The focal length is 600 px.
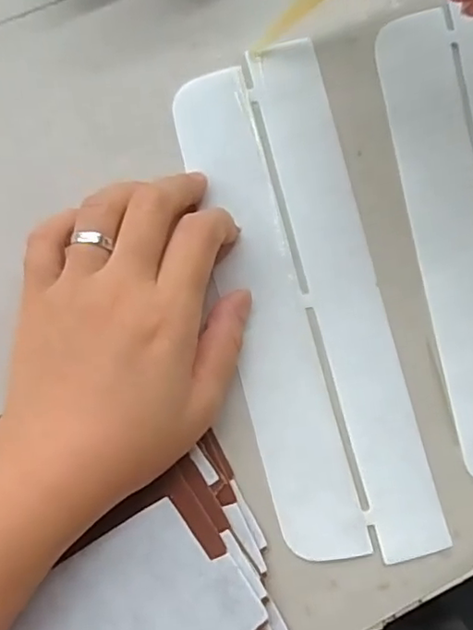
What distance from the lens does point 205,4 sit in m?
0.284

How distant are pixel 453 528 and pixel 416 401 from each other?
5.6 cm

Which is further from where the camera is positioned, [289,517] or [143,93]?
[143,93]

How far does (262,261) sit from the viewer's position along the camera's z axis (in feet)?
0.866

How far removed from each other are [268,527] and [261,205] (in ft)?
0.454

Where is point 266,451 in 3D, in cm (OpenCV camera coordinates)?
(1.3, 5.8, 24.8)

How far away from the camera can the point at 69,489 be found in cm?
19.5

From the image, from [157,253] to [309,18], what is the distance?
14.3 cm

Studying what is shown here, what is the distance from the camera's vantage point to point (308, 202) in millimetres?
273

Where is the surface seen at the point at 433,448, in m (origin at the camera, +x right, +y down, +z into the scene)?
(0.085, 0.059, 0.257)

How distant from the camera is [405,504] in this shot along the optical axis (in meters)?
0.249

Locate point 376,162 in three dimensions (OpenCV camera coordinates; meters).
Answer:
(0.062, -0.066, 0.280)

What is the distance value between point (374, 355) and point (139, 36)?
0.175 metres

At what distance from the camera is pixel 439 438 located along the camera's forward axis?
0.259 meters

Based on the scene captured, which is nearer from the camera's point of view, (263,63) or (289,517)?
(289,517)

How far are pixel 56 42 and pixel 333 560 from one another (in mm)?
251

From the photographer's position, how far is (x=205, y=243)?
221 mm

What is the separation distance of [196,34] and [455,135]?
125 millimetres

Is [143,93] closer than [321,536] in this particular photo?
No

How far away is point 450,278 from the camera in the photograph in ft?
0.897

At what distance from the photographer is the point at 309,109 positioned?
0.281m
